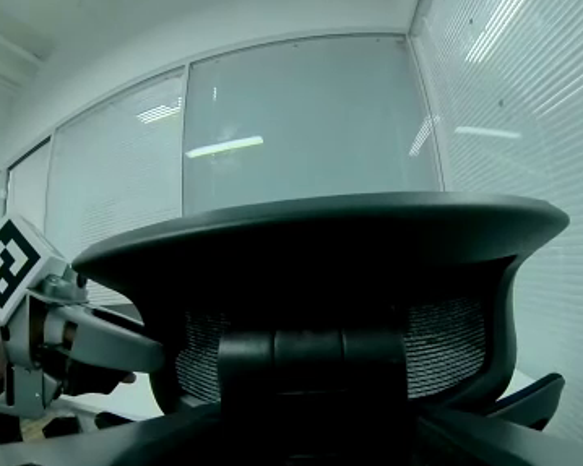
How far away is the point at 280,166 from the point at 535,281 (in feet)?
3.521

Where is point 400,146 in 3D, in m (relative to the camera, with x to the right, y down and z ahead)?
(0.501, -0.423, 1.092)

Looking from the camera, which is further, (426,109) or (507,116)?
(426,109)

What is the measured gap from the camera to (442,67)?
2.941 feet

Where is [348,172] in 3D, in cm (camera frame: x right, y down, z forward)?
(25.4, -28.0, 110.8)

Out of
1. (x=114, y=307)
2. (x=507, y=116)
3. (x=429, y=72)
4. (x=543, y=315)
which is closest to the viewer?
(x=543, y=315)

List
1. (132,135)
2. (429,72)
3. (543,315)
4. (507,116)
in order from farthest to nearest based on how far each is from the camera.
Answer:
(132,135)
(429,72)
(507,116)
(543,315)

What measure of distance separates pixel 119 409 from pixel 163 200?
0.990 m

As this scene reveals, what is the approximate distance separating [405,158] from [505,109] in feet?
1.761

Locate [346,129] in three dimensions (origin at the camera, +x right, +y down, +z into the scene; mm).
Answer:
(253, -504, 1144)

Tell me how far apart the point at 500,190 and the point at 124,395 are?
4.489 ft

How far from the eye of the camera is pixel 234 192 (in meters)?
1.181

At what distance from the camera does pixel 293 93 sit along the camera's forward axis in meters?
1.218

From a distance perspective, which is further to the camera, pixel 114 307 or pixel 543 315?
pixel 114 307

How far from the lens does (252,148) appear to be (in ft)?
3.943

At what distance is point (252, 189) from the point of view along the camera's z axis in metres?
1.168

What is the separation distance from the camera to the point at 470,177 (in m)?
0.795

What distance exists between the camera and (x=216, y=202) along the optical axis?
1.189 meters

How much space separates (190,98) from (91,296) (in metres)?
1.279

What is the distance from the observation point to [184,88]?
133.4cm

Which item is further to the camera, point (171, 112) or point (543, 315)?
point (171, 112)

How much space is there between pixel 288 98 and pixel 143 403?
55.31 inches

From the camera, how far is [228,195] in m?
1.184
